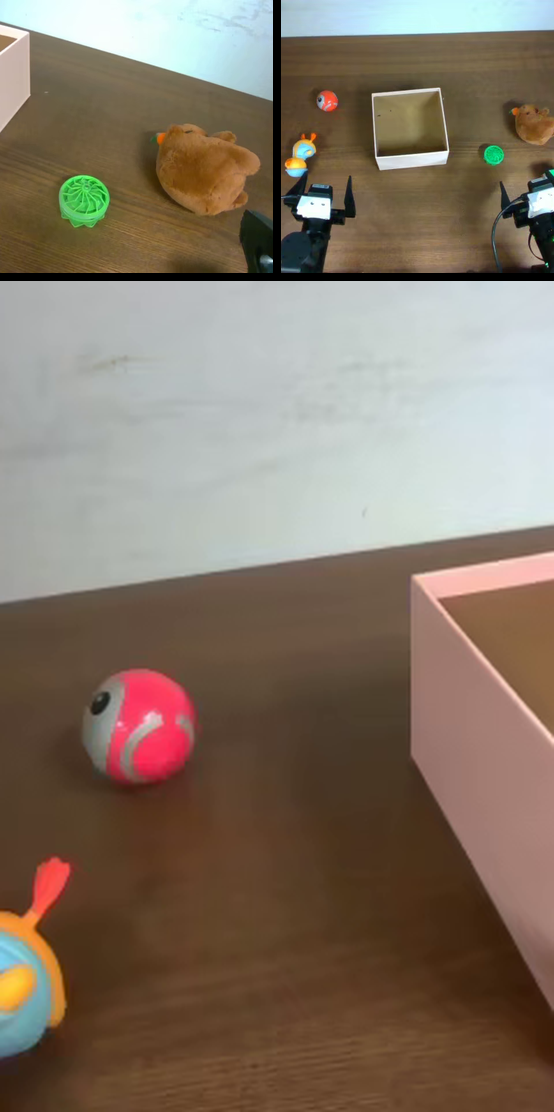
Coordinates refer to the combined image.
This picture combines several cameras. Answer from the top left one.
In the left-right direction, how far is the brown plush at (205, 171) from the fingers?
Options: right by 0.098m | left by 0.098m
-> right by 0.098m
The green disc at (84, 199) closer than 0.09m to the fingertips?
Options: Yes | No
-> No
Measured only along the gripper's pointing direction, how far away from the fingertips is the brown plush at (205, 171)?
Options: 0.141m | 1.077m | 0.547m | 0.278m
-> 0.141m
